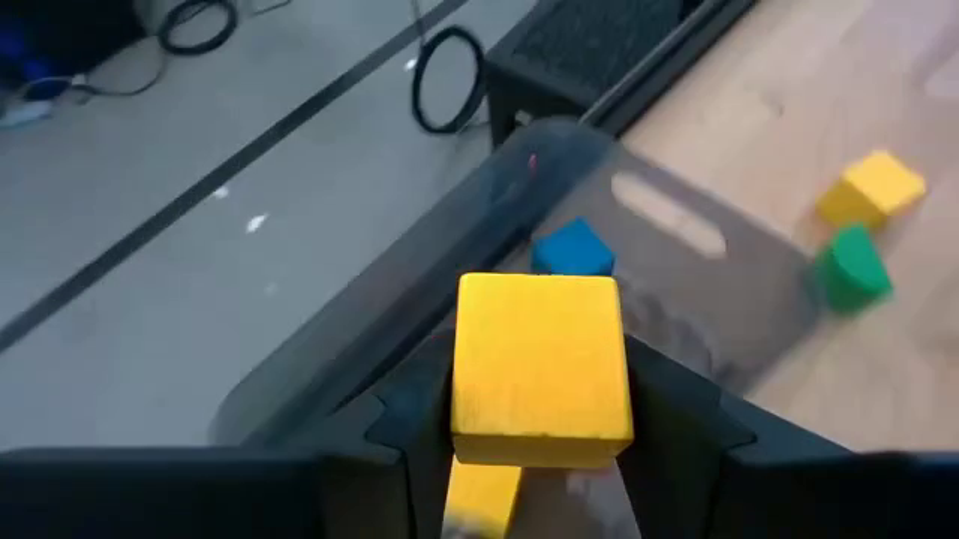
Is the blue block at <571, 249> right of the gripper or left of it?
Right.

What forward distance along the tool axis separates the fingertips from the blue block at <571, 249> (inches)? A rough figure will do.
5 inches.

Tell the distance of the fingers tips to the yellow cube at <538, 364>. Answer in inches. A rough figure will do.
1 inch.

